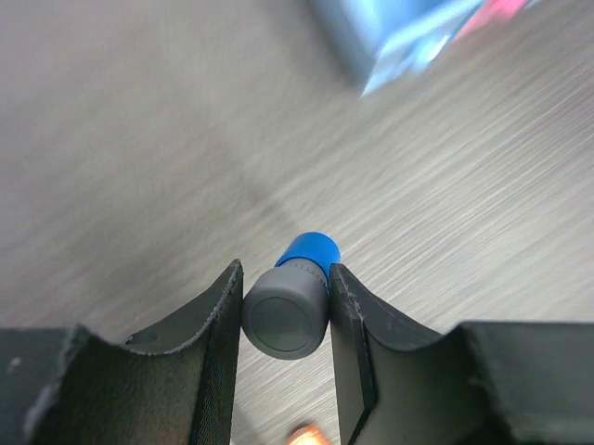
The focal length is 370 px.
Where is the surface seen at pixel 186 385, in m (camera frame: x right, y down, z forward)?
(-0.019, 0.028, 0.062)

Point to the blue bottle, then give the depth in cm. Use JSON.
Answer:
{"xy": [288, 315], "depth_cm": 12.7}

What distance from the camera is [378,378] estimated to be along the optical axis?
68mm

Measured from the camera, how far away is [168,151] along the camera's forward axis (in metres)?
0.275

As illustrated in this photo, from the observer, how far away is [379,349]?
0.067 meters

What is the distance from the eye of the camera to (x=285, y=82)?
274mm

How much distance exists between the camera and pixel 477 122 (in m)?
0.277

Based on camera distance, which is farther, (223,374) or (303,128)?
(303,128)

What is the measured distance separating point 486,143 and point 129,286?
296 millimetres

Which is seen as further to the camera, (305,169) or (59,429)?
(305,169)

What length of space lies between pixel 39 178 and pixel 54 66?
8.6 cm

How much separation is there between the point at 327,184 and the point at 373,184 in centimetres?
3.5

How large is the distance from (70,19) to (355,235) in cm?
27.1

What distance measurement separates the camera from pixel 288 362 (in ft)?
0.929

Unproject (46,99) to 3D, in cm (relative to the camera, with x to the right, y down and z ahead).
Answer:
(-19.0, -9.5, 27.3)

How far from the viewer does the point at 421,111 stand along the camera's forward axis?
0.276 metres

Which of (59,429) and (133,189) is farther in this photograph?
(133,189)

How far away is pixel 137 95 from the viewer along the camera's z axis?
10.77 inches
